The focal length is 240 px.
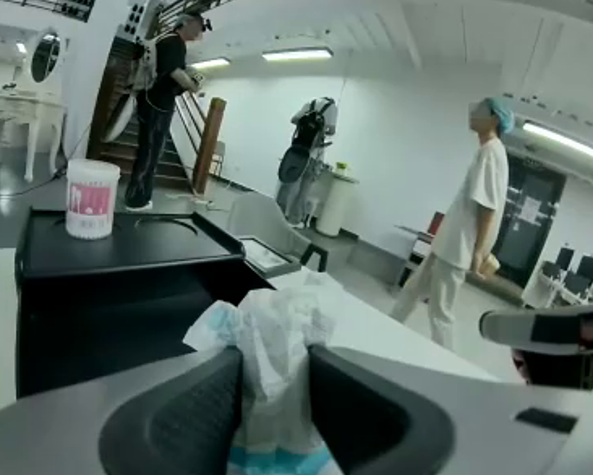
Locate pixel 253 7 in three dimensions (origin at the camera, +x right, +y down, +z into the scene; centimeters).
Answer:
(-51.5, -310.3, 249.2)

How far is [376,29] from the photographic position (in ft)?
7.695

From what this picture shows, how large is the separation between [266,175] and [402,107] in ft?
7.633

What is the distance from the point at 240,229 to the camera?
104.9cm

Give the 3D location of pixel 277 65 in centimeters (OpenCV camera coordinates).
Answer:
(-28.2, -302.5, 373.7)

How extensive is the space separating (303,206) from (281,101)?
2.097 meters

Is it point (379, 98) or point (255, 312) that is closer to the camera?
point (255, 312)

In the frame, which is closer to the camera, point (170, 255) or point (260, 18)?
point (170, 255)

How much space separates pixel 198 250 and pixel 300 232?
99.40 inches

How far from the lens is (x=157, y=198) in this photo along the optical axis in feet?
7.835

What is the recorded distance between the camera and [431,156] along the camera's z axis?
105.38 inches

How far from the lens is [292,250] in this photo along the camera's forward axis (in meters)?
1.286

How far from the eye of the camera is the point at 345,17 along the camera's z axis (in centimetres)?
216.0

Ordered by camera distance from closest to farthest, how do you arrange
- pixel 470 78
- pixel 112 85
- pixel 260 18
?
pixel 112 85 → pixel 470 78 → pixel 260 18

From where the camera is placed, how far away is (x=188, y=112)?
10.651ft

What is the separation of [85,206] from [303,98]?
3.988 metres

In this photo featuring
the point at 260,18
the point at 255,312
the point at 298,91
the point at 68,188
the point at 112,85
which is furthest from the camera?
the point at 298,91

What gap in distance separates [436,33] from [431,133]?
3.779ft

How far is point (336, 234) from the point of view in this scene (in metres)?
3.108

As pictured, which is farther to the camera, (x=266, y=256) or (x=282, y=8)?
(x=282, y=8)

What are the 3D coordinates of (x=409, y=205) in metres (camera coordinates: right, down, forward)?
(1.381, -0.387, 2.868)

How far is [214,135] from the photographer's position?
2.911m

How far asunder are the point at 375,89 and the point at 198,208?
275.7cm
